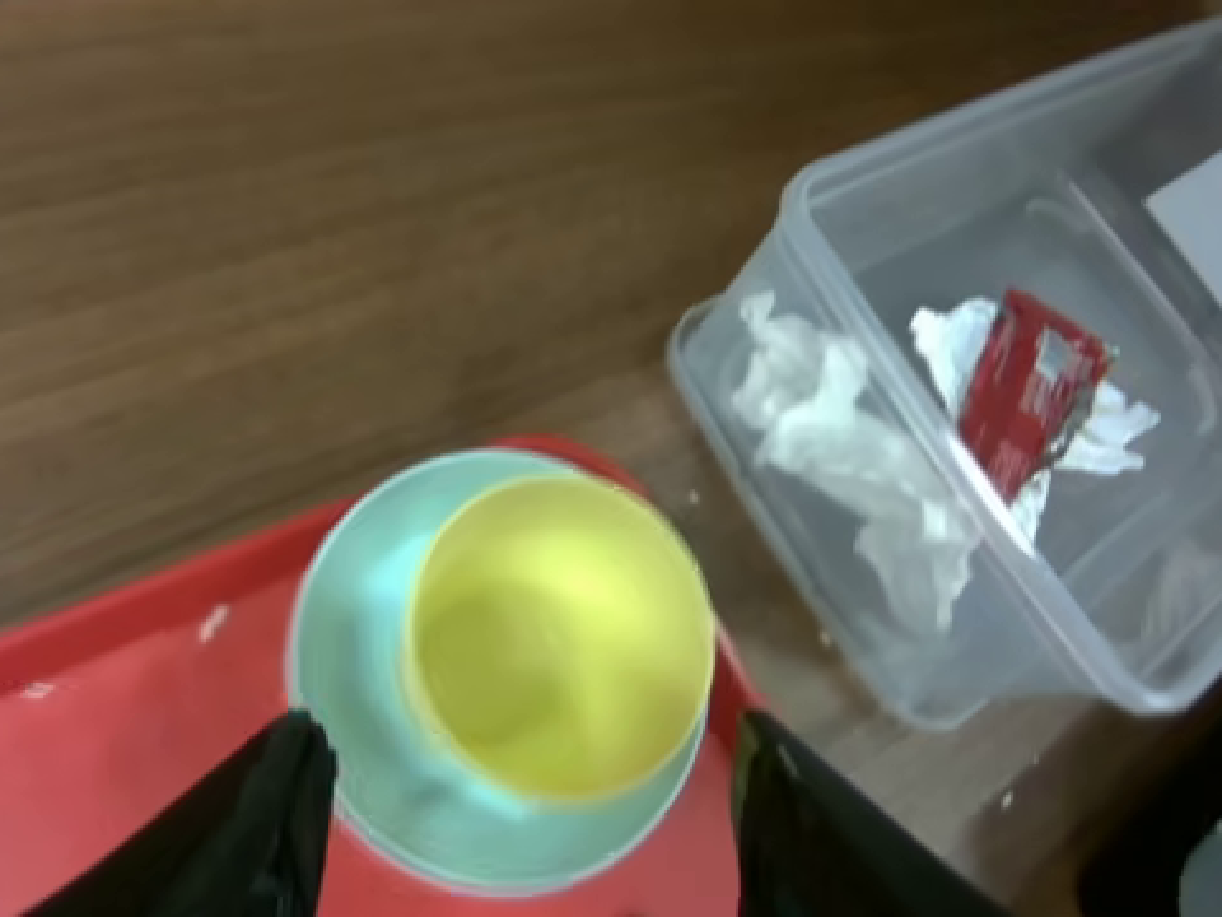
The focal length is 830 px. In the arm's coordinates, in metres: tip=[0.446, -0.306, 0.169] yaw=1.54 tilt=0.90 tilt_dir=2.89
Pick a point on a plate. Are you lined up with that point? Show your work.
Plate: pixel (350, 701)
Going straight down, the gripper lands at: (389, 789)
Gap right in the picture ≈ -0.013 m
Gap up in the picture ≈ 0.022 m
Picture right, in the arm's axes = (cos(yaw), sin(yaw)) = (cos(1.54), sin(1.54)) = (0.031, 1.000)
Picture up, in the arm's axes = (-sin(yaw), cos(yaw)) = (-1.000, 0.031)
Move = gap right × picture right + gap up × picture up = -0.013 × (0.031, 1.000) + 0.022 × (-1.000, 0.031) = (-0.022, -0.012) m
New position = tip + move = (0.446, -0.306) + (-0.022, -0.012) = (0.424, -0.318) m
Length of the move = √((-0.022)² + (-0.012)²) = 0.025 m
Lined up (within 0.02 m)? 0.025 ≥ 0.02, so no
